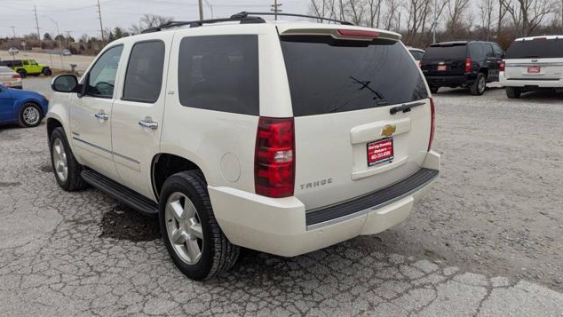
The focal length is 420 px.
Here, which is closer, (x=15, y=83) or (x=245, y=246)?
(x=245, y=246)

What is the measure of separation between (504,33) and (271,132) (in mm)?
47606

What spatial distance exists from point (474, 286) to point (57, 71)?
149 ft

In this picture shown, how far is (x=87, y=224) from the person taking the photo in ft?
14.1

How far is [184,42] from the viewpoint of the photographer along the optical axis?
3.16 m

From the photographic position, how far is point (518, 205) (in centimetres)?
460

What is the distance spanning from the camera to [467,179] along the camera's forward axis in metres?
5.50

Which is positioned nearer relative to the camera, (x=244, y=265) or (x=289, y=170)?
(x=289, y=170)

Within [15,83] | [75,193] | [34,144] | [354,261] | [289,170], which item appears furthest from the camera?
[15,83]

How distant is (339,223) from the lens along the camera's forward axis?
8.62 ft

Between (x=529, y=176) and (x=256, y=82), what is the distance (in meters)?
4.59

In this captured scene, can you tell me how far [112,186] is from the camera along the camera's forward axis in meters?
4.22

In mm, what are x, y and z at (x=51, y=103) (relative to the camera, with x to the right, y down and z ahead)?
(-2869, -688, 5275)

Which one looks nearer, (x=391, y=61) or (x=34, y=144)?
(x=391, y=61)

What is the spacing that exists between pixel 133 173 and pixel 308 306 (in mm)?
1913

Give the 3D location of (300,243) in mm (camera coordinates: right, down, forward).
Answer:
(114, 510, 2528)

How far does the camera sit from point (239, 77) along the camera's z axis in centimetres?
270

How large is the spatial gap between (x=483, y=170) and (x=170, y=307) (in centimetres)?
475

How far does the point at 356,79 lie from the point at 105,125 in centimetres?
246

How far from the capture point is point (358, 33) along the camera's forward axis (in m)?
2.90

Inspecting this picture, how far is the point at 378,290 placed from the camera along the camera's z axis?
3.06 meters

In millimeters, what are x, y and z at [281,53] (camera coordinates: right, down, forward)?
(-3, -632, 2546)

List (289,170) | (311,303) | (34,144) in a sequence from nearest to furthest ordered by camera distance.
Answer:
(289,170), (311,303), (34,144)
